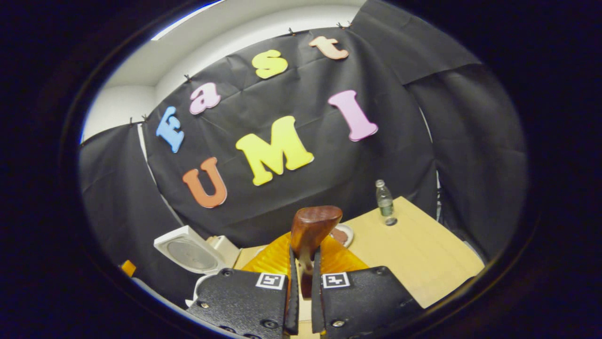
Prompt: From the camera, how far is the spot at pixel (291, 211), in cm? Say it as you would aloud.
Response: Seventy-nine centimetres

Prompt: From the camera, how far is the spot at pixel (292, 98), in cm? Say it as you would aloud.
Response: Seventy-two centimetres

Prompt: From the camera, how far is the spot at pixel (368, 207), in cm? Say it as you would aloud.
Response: Seventy-eight centimetres

